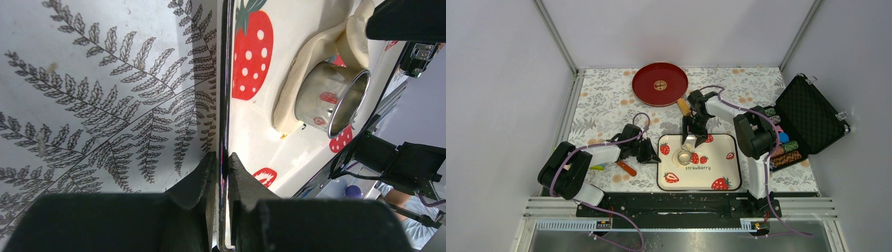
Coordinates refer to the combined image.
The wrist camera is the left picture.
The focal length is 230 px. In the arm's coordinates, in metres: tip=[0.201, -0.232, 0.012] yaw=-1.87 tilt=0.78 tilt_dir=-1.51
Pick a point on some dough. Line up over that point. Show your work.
Dough: pixel (315, 52)
Where the gripper would land: (216, 153)
Error right in the picture: about 0.091 m
Error up in the picture: about 0.050 m
Picture right, in the arm's axes = (cos(yaw), sin(yaw)) = (cos(-1.87), sin(-1.87)) = (-0.295, -0.956)
Picture up, in the arm's axes = (-sin(yaw), cos(yaw)) = (0.956, -0.295)
Move = error right * picture right + error up * picture up = 0.091 * (-0.295, -0.956) + 0.050 * (0.956, -0.295) = (0.021, -0.102) m
Goal = tip + move = (0.201, -0.232) + (0.021, -0.102) = (0.222, -0.334) m
Length of the move = sqrt(0.021^2 + (-0.102)^2) = 0.104 m
Lined up before moving (within 0.02 m)? 0.104 >= 0.02, so no
